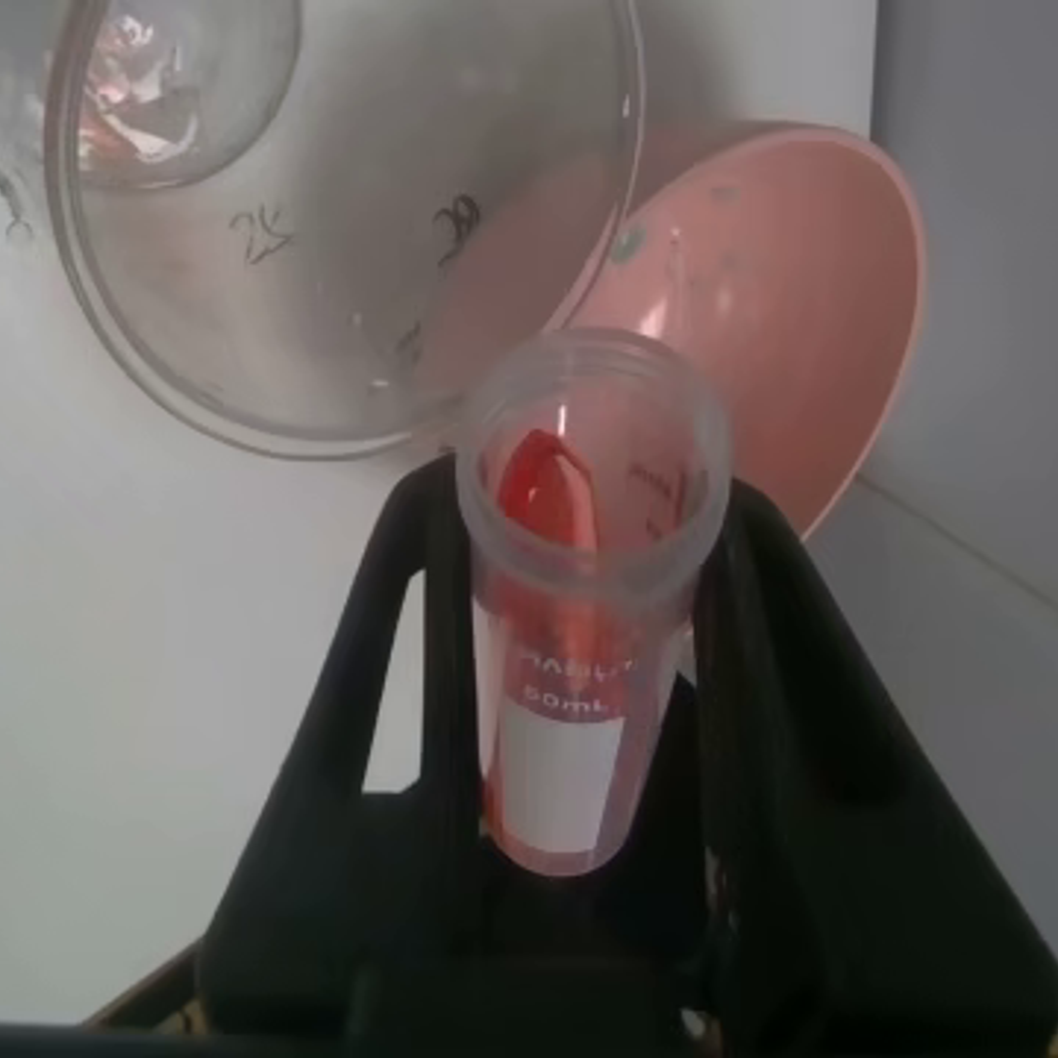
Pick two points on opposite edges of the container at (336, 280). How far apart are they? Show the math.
Physical span ≈ 11.5 cm
Opposite edges: (57, 229), (609, 229)
Apparent span = 609 − 57 = 552 px
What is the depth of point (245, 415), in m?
0.247
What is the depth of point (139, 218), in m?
0.205
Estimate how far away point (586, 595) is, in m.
0.106
